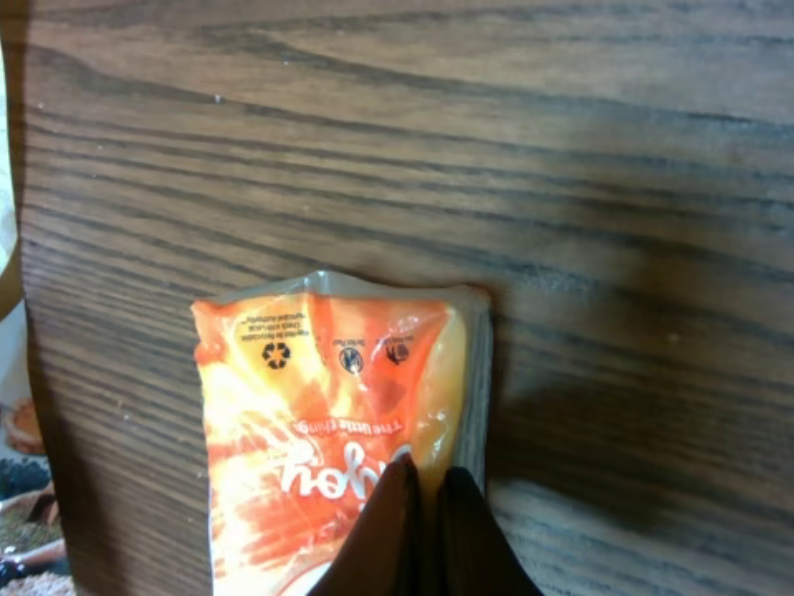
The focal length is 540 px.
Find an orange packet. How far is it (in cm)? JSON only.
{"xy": [346, 361], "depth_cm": 9.9}
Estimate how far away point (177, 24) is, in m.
0.121
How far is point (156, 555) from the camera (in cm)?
14.3
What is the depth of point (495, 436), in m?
0.106
